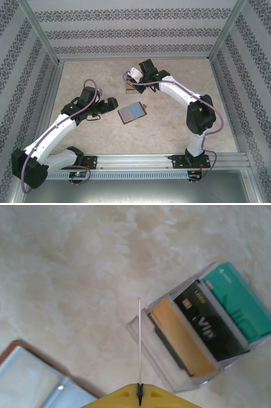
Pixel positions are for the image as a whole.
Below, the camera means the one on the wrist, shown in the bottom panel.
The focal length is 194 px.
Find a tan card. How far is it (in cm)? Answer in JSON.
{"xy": [181, 337], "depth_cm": 20.8}
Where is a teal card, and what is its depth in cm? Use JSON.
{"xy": [241, 307], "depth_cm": 20.5}
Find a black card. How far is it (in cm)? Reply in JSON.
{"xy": [211, 325], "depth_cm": 21.1}
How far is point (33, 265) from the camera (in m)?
0.259
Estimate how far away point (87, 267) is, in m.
0.267
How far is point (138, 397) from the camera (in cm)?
7.6
